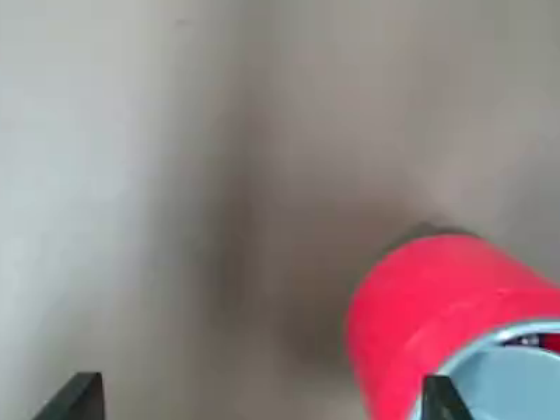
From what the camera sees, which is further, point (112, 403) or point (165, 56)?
point (112, 403)

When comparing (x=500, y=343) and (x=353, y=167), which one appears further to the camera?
(x=353, y=167)

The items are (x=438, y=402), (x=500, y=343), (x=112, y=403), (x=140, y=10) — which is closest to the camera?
(x=438, y=402)

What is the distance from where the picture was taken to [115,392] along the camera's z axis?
1.720 feet

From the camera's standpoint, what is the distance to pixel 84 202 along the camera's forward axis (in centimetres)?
49.7

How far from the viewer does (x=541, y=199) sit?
1.619 feet

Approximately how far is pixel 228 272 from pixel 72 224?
0.490 ft

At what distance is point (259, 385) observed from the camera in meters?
0.522

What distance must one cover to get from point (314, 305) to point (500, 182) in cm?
20.6

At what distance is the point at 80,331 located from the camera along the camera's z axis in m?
0.515

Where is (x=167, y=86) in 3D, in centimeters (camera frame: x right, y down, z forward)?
(-9.9, -10.9, 48.1)

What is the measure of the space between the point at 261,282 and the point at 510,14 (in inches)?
12.90

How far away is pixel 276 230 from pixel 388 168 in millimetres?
116

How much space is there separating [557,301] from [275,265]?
0.816 ft

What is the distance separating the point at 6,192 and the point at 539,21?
0.502 meters

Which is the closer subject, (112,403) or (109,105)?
(109,105)

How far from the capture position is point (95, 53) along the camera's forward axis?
0.478 meters

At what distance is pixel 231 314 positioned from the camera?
0.511m

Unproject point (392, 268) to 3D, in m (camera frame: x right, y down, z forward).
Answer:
(0.097, 0.050, 0.464)

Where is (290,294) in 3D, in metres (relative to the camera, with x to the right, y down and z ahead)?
(0.010, 0.079, 0.508)

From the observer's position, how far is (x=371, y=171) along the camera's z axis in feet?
1.610

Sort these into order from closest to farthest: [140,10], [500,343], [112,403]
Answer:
[500,343]
[140,10]
[112,403]

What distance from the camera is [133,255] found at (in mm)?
504
